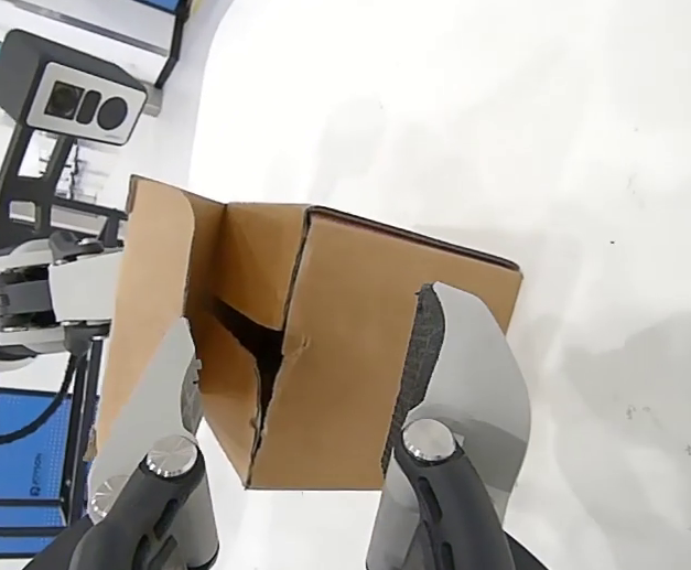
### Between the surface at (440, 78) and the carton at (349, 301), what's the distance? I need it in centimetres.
13.6 centimetres.

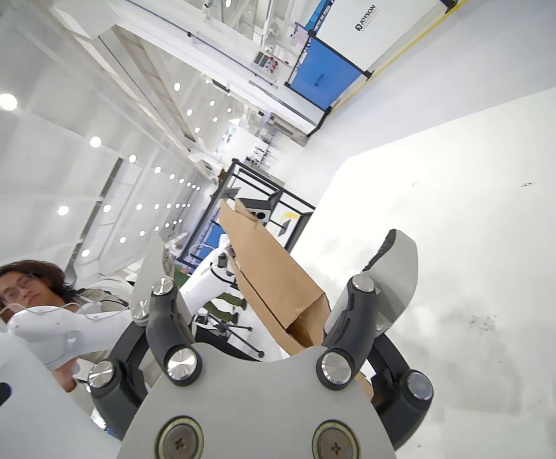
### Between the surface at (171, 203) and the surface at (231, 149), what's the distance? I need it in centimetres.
216.5 centimetres.

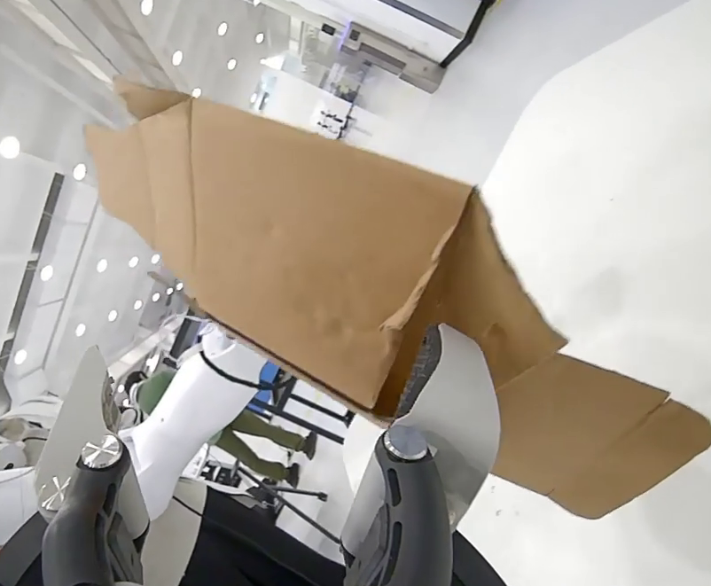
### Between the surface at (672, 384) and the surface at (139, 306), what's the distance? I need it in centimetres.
610.0 centimetres.

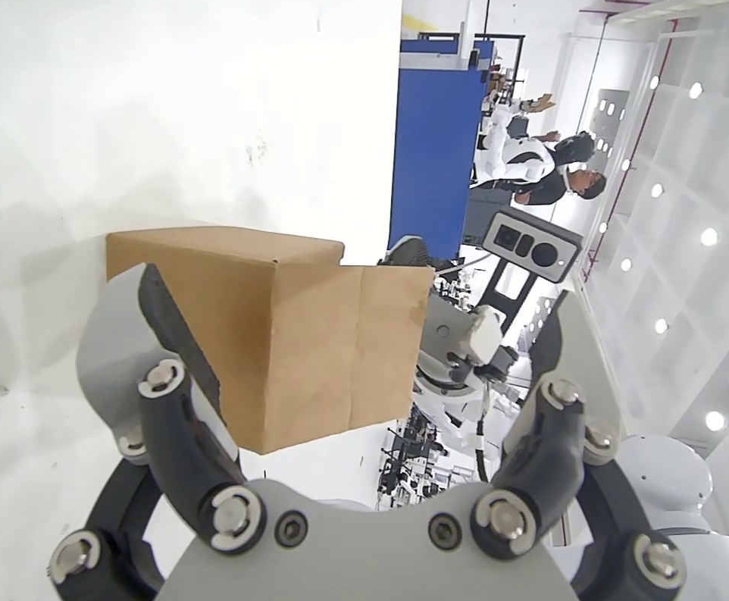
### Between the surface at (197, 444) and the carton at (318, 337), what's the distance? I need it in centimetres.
7.8 centimetres.

